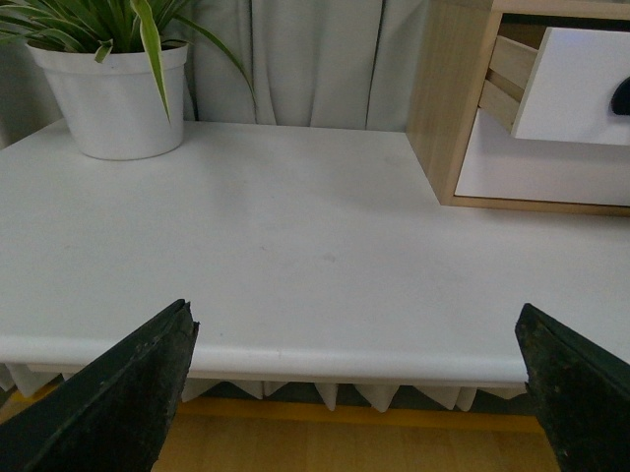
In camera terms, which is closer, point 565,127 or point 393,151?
point 565,127

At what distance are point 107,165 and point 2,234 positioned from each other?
167 millimetres

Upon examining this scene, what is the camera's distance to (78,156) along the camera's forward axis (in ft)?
1.73

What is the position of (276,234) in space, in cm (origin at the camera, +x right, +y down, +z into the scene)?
(-3.9, -0.7, 39.4)

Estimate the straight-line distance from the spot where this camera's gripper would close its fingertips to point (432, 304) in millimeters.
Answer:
237

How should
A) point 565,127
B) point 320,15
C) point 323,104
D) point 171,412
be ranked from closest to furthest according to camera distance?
1. point 171,412
2. point 565,127
3. point 320,15
4. point 323,104

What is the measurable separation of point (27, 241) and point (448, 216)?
1.394 ft

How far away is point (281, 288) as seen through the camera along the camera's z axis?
0.33 meters

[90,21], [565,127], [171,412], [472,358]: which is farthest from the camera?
[90,21]

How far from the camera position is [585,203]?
17.61 inches

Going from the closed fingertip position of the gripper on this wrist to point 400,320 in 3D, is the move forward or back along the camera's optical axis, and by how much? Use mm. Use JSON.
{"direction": "forward", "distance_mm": 201}

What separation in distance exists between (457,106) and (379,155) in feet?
0.58

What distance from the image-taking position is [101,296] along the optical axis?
0.31 metres

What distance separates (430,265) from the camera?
1.192ft

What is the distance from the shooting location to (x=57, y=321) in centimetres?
28.6

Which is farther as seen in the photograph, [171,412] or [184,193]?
[184,193]

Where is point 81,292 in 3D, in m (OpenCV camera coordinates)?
(-0.186, 0.041, 0.311)

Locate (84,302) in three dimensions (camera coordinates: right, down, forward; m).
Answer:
(-0.179, 0.047, 0.303)

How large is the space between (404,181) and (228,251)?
0.26m

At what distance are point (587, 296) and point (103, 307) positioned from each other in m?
0.40

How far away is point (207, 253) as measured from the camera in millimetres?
362

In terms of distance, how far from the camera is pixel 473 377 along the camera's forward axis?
0.27m

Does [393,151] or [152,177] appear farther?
[393,151]

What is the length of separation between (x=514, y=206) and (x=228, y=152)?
382mm

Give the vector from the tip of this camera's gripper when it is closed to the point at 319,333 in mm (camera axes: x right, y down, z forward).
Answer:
(-6, 46, 185)

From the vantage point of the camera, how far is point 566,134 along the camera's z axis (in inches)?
12.27

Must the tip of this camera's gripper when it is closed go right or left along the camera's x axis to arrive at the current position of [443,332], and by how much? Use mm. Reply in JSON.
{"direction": "right", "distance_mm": 88}
